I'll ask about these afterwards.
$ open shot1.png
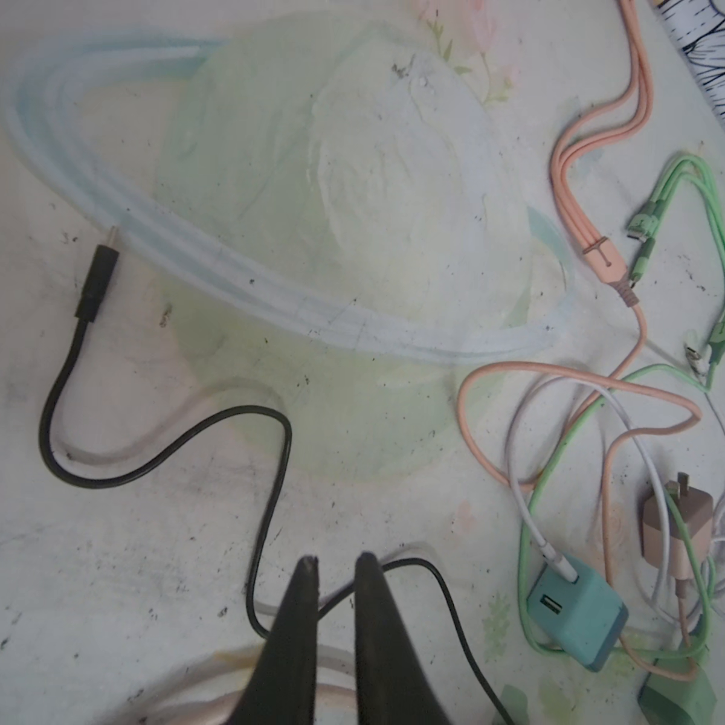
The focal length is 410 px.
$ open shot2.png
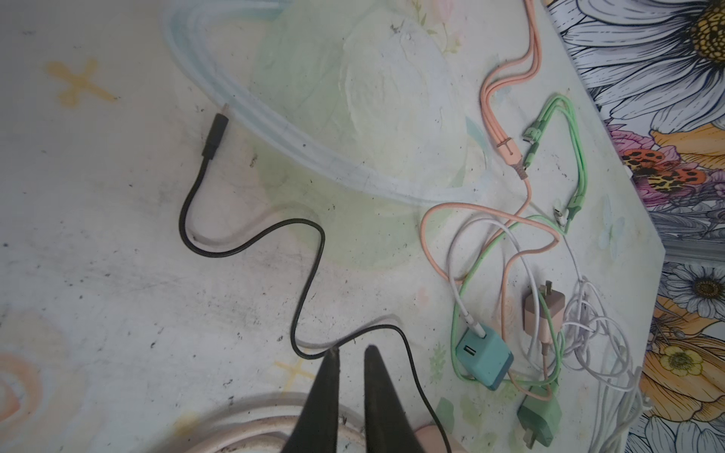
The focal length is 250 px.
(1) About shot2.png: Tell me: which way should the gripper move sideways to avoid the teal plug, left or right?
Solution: Left
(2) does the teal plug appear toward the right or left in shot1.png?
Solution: Right
